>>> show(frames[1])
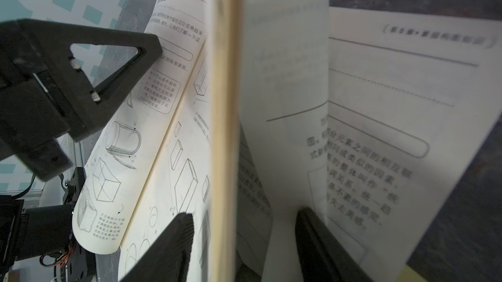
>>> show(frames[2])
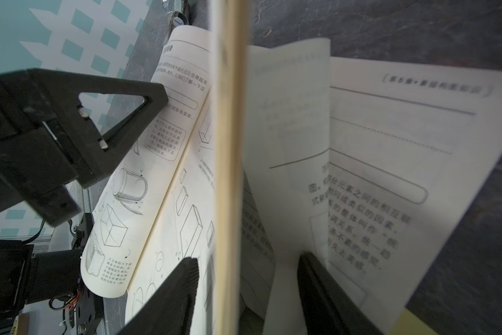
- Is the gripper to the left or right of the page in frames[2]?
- right
